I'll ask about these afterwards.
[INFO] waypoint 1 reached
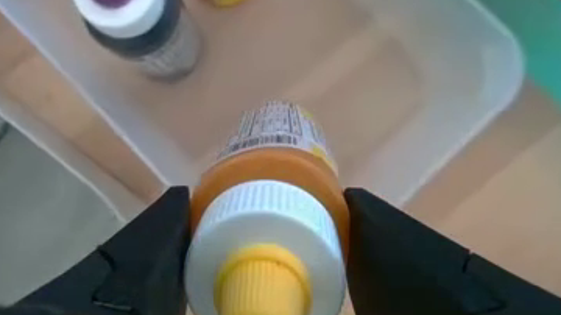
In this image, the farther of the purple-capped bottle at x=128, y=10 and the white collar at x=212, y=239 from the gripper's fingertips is the purple-capped bottle.
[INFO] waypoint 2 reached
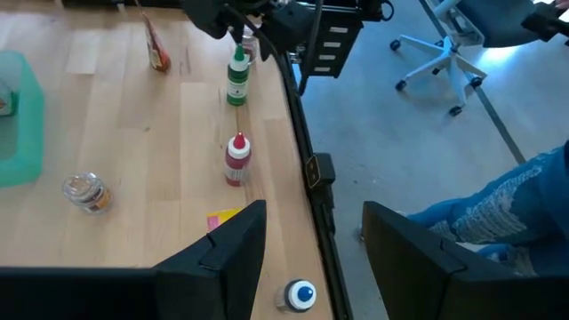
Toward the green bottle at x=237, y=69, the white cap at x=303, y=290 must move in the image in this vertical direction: up.
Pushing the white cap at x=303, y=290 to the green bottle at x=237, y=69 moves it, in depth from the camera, farther
